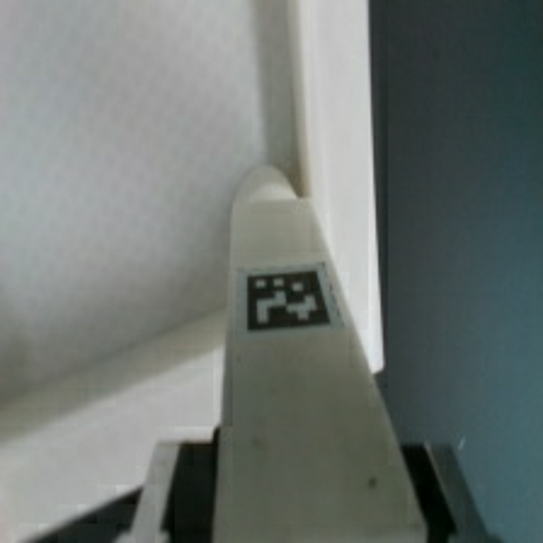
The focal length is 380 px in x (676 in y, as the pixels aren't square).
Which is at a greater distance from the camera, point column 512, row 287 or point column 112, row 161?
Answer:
Point column 512, row 287.
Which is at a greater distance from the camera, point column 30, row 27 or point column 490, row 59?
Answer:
Point column 490, row 59.
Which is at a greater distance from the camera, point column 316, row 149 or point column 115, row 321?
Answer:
Point column 115, row 321.
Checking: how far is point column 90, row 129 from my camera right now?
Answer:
Approximately 0.167 meters.
